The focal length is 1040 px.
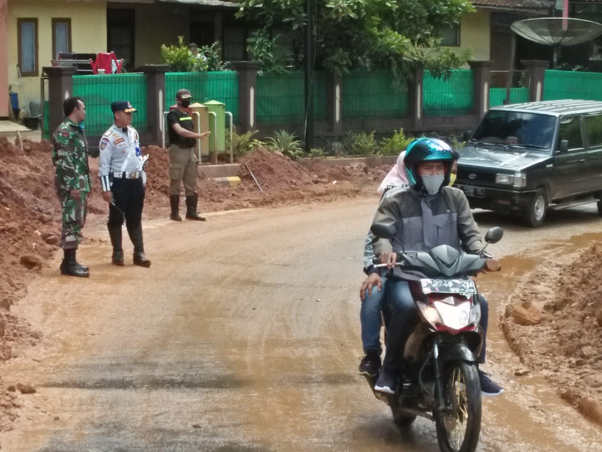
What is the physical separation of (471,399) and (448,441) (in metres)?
0.41

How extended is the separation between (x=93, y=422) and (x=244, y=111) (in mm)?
14403

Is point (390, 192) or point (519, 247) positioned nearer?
point (390, 192)

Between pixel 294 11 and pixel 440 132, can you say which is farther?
pixel 440 132

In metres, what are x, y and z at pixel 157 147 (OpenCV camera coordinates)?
(-2.44, -1.34, 17.72)

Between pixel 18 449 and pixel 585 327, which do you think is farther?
pixel 585 327

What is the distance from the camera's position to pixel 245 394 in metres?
6.99

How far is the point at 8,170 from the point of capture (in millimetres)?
14641

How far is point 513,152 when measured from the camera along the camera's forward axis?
50.5 ft

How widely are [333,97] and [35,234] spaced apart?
10.8 m

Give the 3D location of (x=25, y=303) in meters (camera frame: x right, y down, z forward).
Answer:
(-2.52, 0.71, 9.51)

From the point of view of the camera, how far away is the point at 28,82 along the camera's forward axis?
2336 cm

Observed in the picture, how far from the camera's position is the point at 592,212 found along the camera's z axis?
17219 millimetres

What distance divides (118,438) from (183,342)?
2327 mm

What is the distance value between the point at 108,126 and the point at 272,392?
12.0 m

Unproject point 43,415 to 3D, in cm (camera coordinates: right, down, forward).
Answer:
(-160, 118, 648)

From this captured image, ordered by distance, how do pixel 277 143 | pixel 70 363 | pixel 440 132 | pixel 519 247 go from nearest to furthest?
pixel 70 363 < pixel 519 247 < pixel 277 143 < pixel 440 132

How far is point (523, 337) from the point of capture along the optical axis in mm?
8555

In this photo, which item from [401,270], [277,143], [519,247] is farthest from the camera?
[277,143]

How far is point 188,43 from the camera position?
91.1ft

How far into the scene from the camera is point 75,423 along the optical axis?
6320 millimetres

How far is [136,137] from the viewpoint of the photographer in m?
11.3

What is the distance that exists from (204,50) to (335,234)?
8.77 metres
